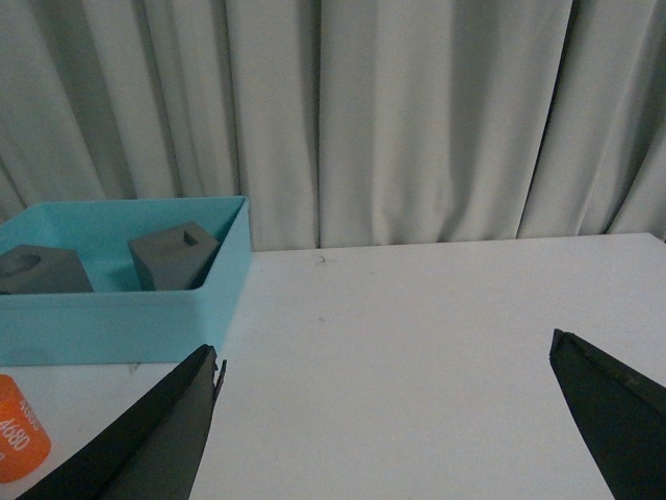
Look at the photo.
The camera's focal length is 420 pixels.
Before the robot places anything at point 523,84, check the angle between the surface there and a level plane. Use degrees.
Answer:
85 degrees
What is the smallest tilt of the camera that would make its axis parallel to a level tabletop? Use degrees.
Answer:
31 degrees
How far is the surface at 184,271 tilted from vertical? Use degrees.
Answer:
5 degrees
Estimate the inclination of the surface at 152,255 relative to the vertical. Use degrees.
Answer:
86 degrees
